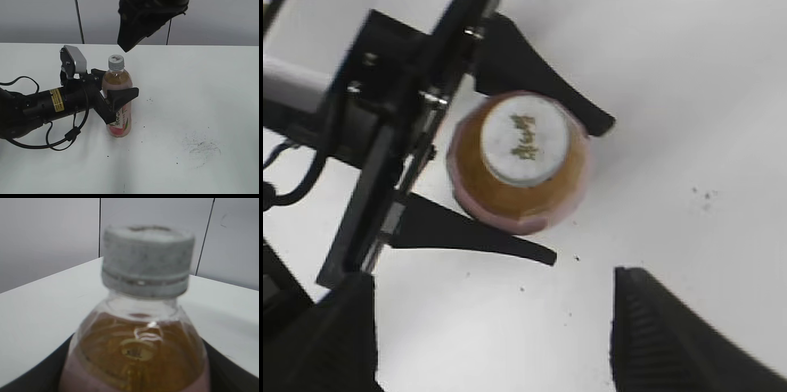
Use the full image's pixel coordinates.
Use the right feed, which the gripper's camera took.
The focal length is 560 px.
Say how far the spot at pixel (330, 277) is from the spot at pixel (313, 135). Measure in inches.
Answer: 2.3in.
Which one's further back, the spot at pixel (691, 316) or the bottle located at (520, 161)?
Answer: The bottle located at (520, 161).
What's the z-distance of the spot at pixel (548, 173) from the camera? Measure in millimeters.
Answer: 180mm.
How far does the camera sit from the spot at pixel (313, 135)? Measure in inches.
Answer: 8.5in.
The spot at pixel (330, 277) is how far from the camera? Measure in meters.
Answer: 0.225m.
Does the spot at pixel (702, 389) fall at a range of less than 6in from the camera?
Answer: Yes.
